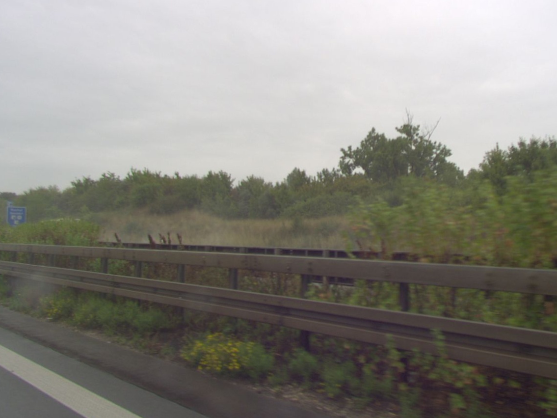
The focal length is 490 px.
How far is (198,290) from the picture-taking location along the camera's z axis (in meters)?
9.93

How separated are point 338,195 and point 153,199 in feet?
118

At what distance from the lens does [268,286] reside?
9662 millimetres

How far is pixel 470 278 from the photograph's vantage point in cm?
384

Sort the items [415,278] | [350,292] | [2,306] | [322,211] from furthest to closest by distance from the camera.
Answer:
[322,211]
[2,306]
[350,292]
[415,278]

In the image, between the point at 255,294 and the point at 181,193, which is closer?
the point at 255,294

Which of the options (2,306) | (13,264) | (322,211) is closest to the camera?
(2,306)

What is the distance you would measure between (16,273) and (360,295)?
7732 millimetres

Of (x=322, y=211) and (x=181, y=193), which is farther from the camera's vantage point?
(x=181, y=193)

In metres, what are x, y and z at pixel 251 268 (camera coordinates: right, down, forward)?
(-0.30, 0.68, 5.79)

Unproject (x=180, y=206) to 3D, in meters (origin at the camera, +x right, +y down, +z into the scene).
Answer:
(-13.39, -0.37, 70.56)

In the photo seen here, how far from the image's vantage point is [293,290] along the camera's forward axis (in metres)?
9.06

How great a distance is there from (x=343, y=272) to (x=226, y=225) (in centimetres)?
5243

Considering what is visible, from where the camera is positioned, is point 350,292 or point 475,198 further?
point 475,198

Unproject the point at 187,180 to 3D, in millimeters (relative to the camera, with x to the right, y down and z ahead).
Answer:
(-12982, -4084, 73441)

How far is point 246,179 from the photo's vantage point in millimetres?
69502

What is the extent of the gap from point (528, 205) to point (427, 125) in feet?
110

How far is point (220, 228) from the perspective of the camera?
57.4 m

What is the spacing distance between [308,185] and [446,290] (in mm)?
66519

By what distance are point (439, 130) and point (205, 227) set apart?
5314cm

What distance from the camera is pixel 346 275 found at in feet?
15.6

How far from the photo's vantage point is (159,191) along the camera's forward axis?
80.6 m

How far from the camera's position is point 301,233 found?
134 ft
